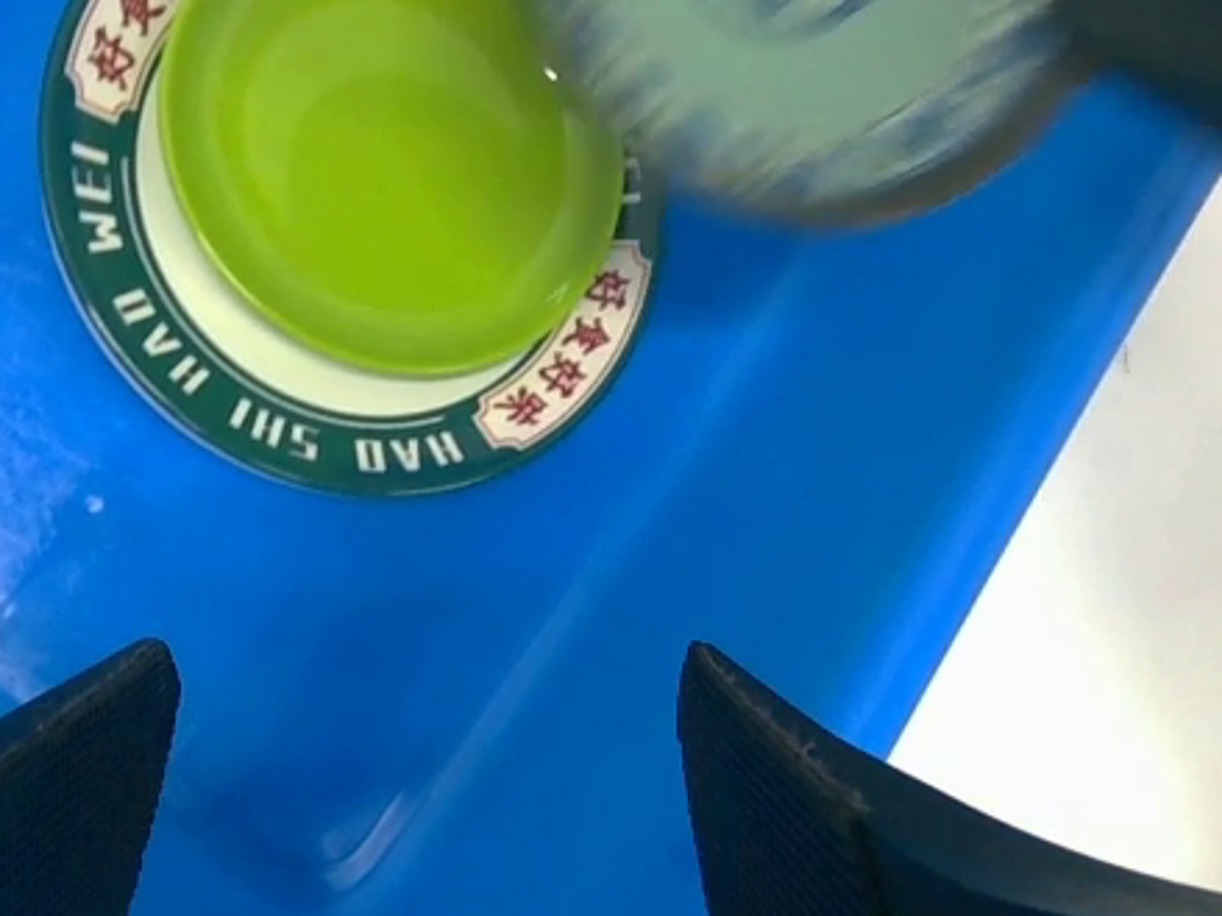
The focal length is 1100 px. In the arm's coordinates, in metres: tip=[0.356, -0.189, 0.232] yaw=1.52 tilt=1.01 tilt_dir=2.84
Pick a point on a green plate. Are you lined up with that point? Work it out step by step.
Green plate: at (388, 165)
Where the gripper would land if lowered vertically: (199, 641)
Gap right in the picture ≈ 0.048 m
Gap up in the picture ≈ 0.150 m
Picture right, in the arm's axes = (cos(yaw), sin(yaw)) = (cos(1.52), sin(1.52)) = (0.051, 0.999)
Picture up, in the arm's axes = (-sin(yaw), cos(yaw)) = (-0.999, 0.051)
Move = gap right × picture right + gap up × picture up = 0.048 × (0.051, 0.999) + 0.150 × (-0.999, 0.051) = (-0.147, 0.056) m
Goal = tip + move = (0.356, -0.189) + (-0.147, 0.056) = (0.209, -0.133) m
Length of the move = √((-0.147)² + 0.056²) = 0.157 m
Lined up (within 0.02 m)? 0.157 ≥ 0.02, so no
